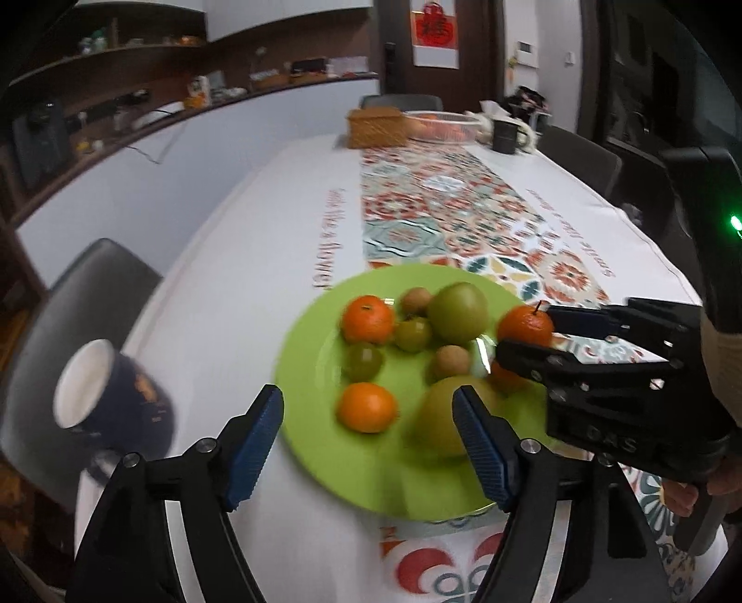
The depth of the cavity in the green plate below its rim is 17 mm.
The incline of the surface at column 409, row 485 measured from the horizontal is 20 degrees.
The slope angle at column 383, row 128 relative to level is 89 degrees.
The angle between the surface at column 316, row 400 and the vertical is 70 degrees.
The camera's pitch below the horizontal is 44 degrees.
